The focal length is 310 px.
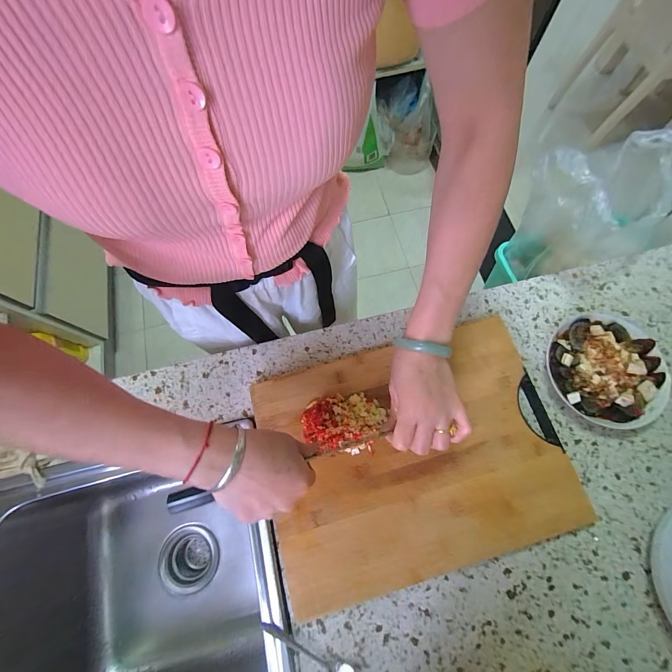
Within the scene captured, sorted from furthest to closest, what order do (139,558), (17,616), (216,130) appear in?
(139,558), (17,616), (216,130)

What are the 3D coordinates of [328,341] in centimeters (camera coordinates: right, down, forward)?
(-1.1, 0.9, 50.0)

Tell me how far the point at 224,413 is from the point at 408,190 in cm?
146.7

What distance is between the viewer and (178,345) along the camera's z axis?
1318 millimetres

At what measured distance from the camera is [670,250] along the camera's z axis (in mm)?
544

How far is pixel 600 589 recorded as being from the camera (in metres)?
0.40

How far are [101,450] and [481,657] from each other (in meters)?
0.48

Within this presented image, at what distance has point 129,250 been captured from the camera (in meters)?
0.30

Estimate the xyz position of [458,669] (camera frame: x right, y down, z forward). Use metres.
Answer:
(0.145, 0.397, 0.372)

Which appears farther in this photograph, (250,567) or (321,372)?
(250,567)

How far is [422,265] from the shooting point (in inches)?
54.69

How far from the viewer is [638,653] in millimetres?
373

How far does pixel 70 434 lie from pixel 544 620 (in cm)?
55.1

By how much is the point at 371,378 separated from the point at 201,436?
0.28 meters

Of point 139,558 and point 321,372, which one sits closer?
point 321,372

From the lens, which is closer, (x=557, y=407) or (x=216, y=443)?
(x=216, y=443)

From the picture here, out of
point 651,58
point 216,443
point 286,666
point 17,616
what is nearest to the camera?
point 216,443

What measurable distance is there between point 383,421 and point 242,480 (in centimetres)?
21.6

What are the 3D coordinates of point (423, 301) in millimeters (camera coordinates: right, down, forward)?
(96, -38, 345)

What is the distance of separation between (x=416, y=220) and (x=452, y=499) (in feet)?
4.33

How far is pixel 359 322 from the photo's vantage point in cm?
51.3

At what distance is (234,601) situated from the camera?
569 mm

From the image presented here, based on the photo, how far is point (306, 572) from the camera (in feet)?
1.26
